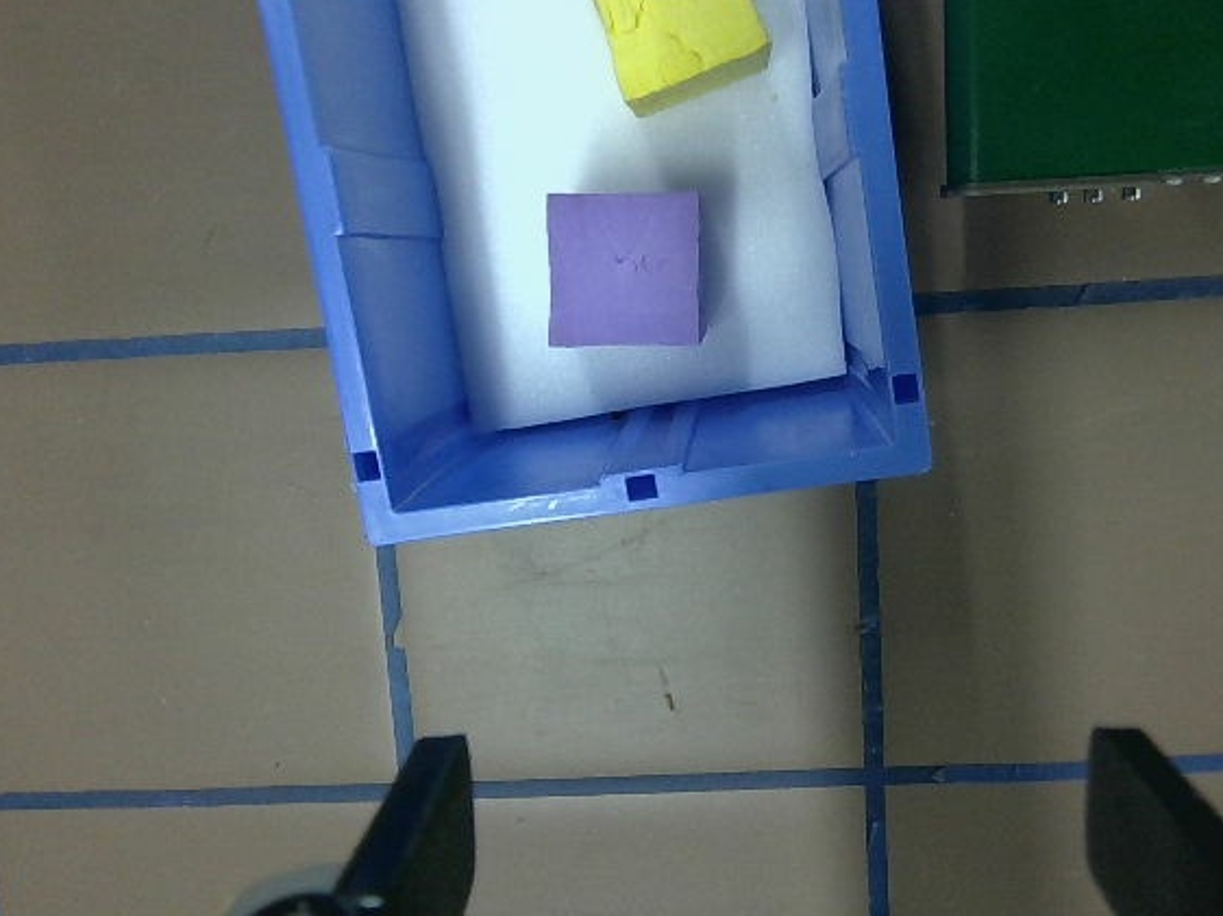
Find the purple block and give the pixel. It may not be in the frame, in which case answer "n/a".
[625, 266]

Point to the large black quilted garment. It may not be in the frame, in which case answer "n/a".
n/a

